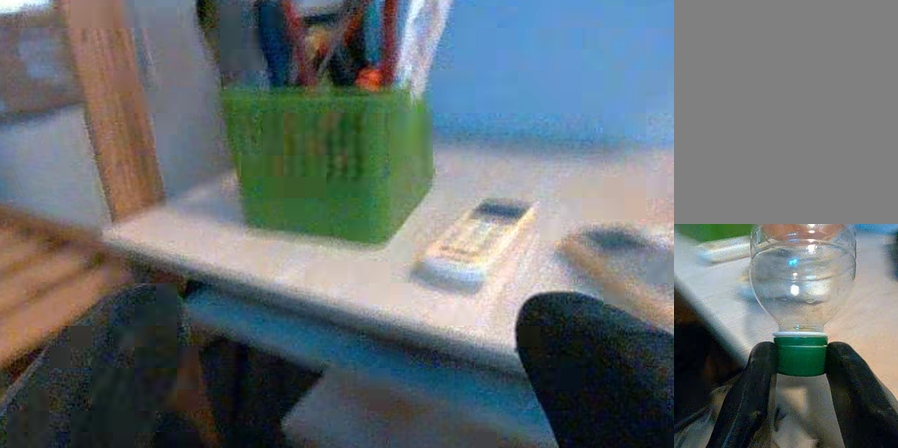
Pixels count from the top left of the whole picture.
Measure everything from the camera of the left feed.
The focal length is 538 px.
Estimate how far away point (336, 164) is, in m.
0.417
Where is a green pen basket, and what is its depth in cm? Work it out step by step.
Position in the image: (324, 156)
Edge pixels: (325, 235), (328, 87)
Size in the image = √((328 - 325)² + (235 - 87)²) = 148 px
Actual size ≈ 11.8 cm
Depth = focal length · actual size / size in the image = 538 · 11.8 / 148 = 42.9 cm
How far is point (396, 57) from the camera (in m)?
0.405
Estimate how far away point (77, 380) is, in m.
0.066
